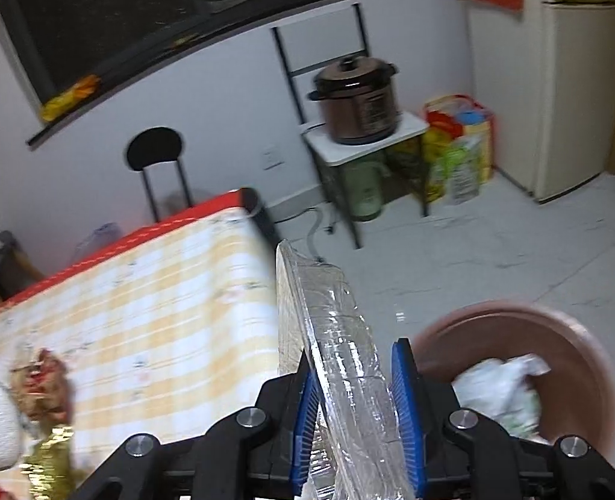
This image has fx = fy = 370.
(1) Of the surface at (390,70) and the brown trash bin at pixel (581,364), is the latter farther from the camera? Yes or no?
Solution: No
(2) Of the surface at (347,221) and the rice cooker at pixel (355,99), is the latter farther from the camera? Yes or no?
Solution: No
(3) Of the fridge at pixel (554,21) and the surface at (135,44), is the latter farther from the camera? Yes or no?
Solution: Yes
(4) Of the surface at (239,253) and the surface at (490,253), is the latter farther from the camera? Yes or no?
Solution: Yes
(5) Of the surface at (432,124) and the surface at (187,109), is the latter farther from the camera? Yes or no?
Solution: No
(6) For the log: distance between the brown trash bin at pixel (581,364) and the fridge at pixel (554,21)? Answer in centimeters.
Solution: 108.3
